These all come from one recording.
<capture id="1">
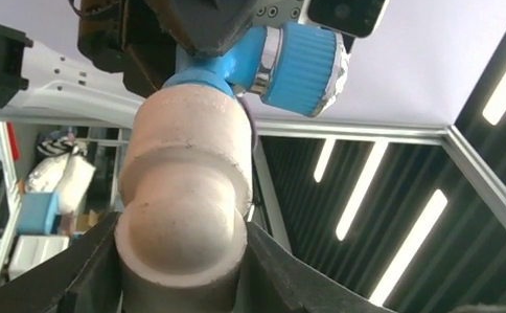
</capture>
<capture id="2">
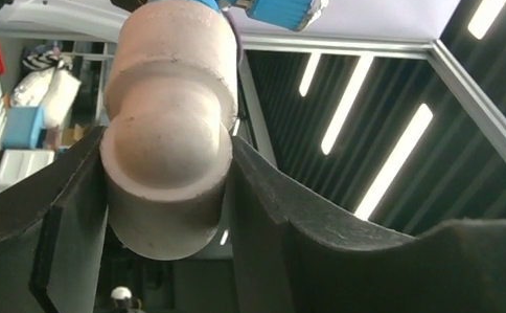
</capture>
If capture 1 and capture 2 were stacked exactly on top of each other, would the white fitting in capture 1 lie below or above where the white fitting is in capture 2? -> below
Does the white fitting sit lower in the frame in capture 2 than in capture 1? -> no
